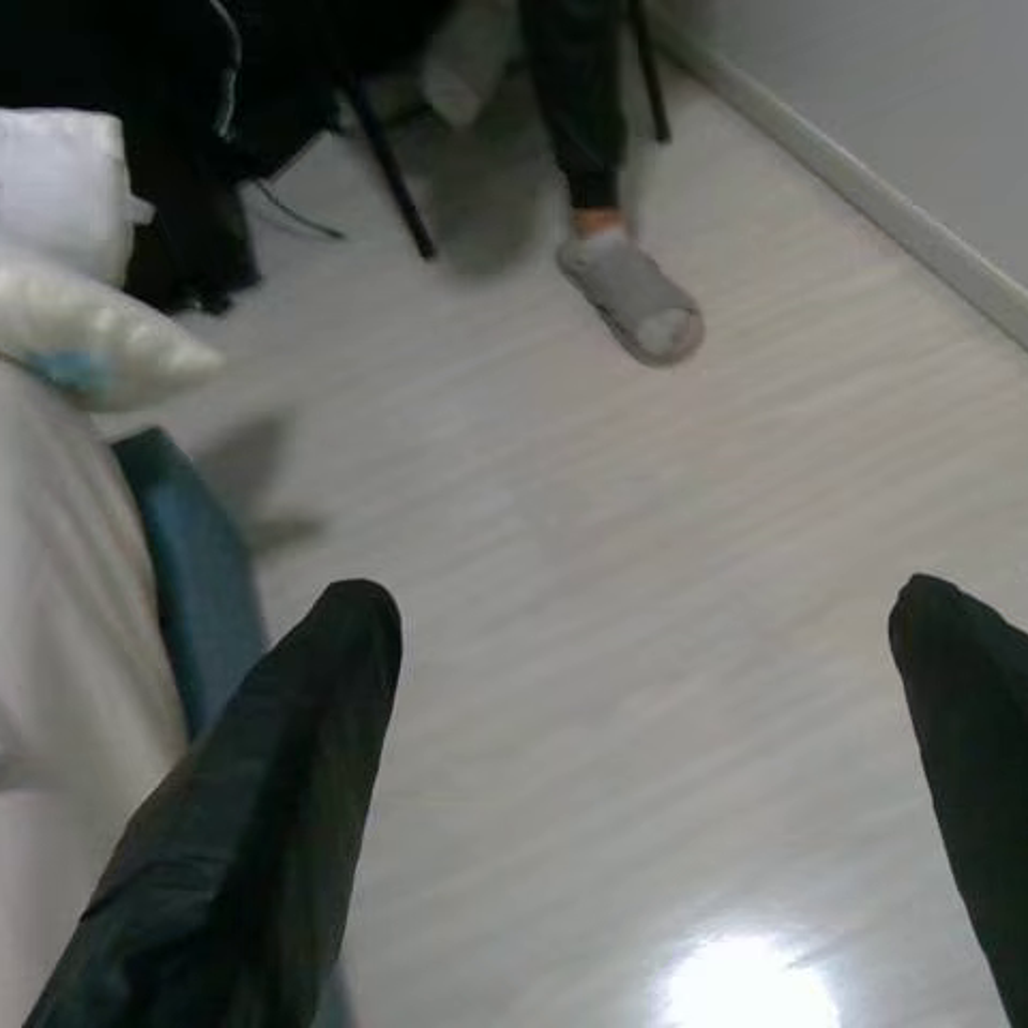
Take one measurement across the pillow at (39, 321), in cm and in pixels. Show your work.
Physical span ≈ 7.1 cm
Endpoints: (21, 362), (63, 270)
Span in pixels = √((63 − 21)² + (362 − 270)²) = 101 px
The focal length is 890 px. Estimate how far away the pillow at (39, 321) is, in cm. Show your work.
Depth = focal length × physical span / span in pixels = 890 × 7.1 / 101 = 62.6 cm
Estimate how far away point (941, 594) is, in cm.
9.5
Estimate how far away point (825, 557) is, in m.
0.87
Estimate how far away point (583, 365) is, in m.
1.07
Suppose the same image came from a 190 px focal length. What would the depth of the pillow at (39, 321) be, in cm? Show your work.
Depth = focal length × physical span / span in pixels = 190 × 7.1 / 101 = 13.4 cm
